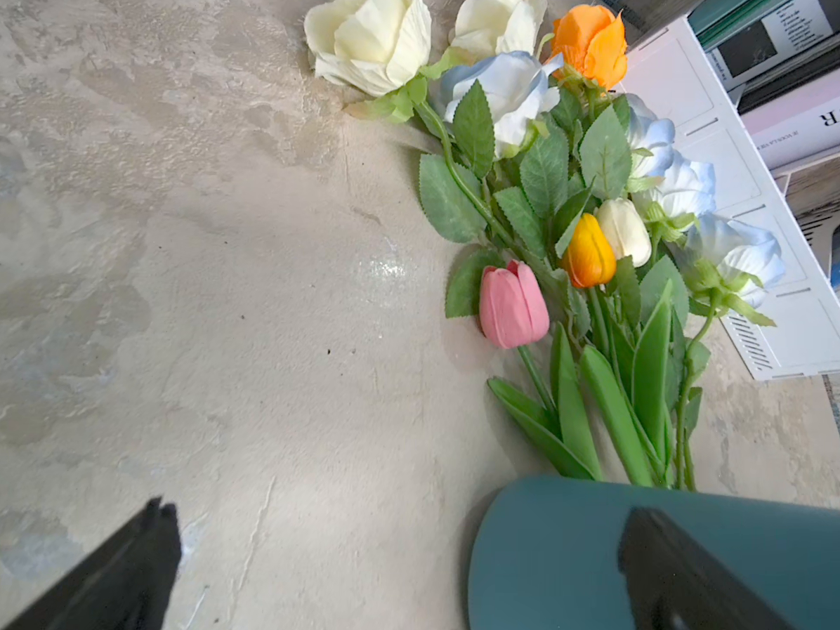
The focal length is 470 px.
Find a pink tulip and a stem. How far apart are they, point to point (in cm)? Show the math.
Pink tulip: at (514, 315), depth ≈ 24.9 cm
Stem: at (547, 400), depth ≈ 26.4 cm
Offset in the image plane ≈ 5.1 cm
Depth offset = 26.4 - 24.9 = 1.5 cm
Distance = √(offset in the image plane² + depth offset²) = √(5.1² + 1.5²) = 5.3 cm
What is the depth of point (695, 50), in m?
0.370
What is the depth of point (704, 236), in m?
0.391
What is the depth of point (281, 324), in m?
0.204
